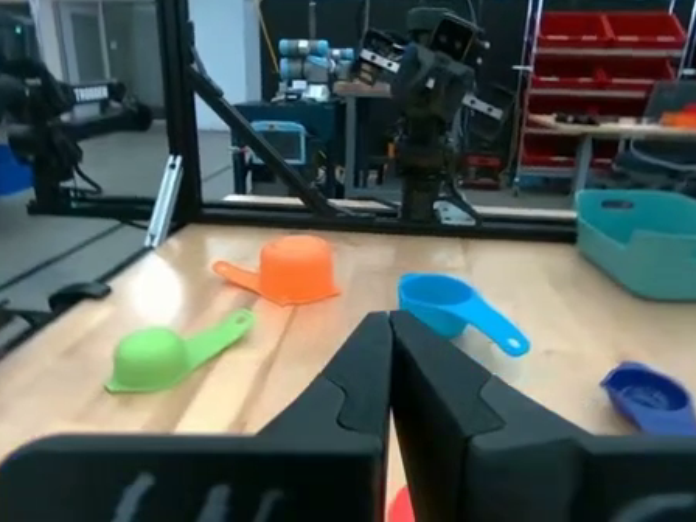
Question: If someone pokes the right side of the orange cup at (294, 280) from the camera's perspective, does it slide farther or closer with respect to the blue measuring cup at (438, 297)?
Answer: farther

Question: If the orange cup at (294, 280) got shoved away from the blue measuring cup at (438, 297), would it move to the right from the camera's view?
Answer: no

